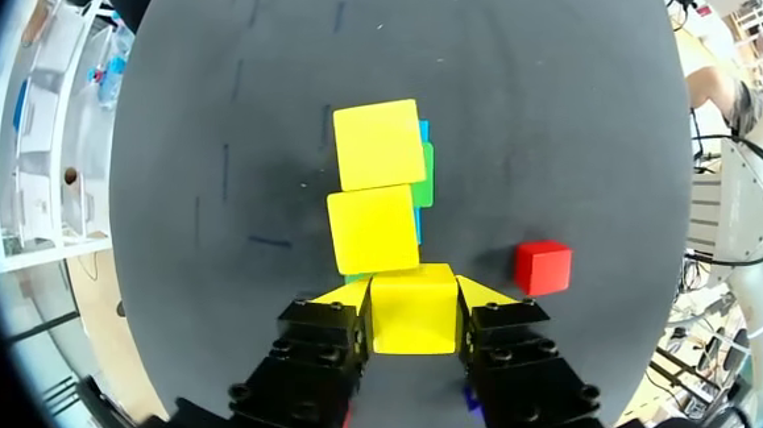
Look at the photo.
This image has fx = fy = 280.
Judging by the photo, is the yellow cube at (378, 136) more to the left or more to the right than the small red plastic cube at (542, 261)? -> left
With respect to the yellow cube at (378, 136), where is the small red plastic cube at (542, 261) in depth from the camera: closer or farther? -> farther
in the photo, does the yellow cube at (378, 136) have to go down or up to get to the small red plastic cube at (542, 261)? -> down
If the fingers spread to 1 cm, is the yellow cube at (378, 136) narrow enough for them? -> no
